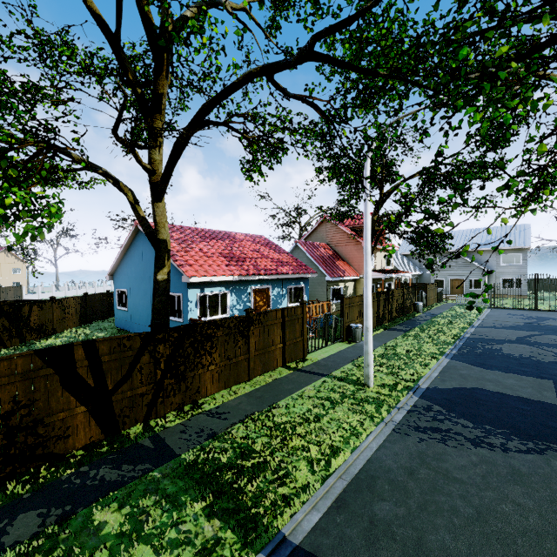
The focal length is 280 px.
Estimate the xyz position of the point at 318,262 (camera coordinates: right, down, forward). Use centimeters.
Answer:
(335, -136, 2359)

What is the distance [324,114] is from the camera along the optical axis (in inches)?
232

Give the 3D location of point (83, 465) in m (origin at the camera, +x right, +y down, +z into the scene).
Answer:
(-4.10, 3.94, 5.87)

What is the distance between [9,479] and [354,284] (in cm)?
2514

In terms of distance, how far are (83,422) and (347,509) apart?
590cm

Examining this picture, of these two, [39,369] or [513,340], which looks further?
[513,340]

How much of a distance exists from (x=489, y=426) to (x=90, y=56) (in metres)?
16.8

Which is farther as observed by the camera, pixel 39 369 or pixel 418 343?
pixel 418 343

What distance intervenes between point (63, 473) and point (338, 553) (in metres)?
5.44

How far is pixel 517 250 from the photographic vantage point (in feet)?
112

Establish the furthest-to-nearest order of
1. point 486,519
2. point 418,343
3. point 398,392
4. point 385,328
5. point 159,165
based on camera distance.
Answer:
point 385,328
point 418,343
point 398,392
point 159,165
point 486,519

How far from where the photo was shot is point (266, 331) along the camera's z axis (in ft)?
35.6

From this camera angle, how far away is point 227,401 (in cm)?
862

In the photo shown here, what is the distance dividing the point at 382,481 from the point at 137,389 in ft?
19.9

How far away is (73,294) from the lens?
54438mm

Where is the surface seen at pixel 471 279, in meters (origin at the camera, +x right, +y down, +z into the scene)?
(24.14, 0.16, 34.88)

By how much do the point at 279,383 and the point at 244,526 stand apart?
5.50m

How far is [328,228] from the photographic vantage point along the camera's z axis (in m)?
28.7

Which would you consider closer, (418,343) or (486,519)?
(486,519)

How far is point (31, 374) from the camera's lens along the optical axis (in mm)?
5660

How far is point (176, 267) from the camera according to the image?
14.1m

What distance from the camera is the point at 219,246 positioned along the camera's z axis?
17562 millimetres

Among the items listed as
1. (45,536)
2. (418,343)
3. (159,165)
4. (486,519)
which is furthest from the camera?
(418,343)
